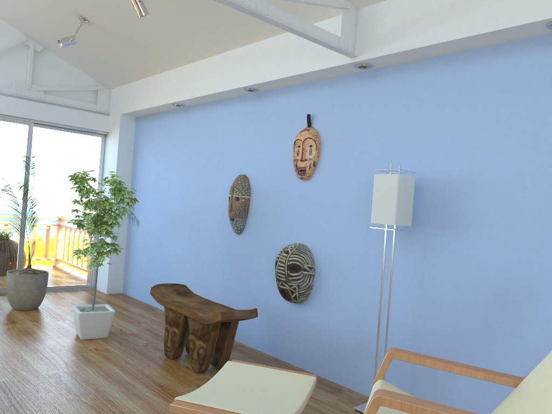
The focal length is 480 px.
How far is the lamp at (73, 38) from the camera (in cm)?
458.4
